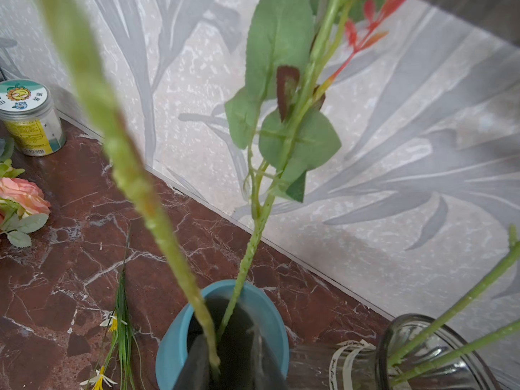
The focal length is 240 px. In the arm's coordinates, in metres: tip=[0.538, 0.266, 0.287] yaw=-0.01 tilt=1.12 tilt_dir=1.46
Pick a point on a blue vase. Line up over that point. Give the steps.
Blue vase: at (253, 304)
Spot straight below the gripper: (185, 385)
Gap right in the image ≈ 0.031 m
Gap up in the image ≈ 0.036 m
Image right, in the arm's axes = (cos(yaw), sin(yaw)) = (cos(-0.01), sin(-0.01)) = (1.000, -0.010)
Image up, in the arm's axes = (-sin(yaw), cos(yaw)) = (0.010, 1.000)
Move = gap right * image right + gap up * image up = 0.031 * (1.000, -0.010) + 0.036 * (0.010, 1.000) = (0.031, 0.036) m
Goal = tip + move = (0.538, 0.266) + (0.031, 0.036) = (0.569, 0.302) m
Length of the move = sqrt(0.031^2 + 0.036^2) = 0.048 m
Already lined up (within 0.02 m)? 0.048 >= 0.02, so no
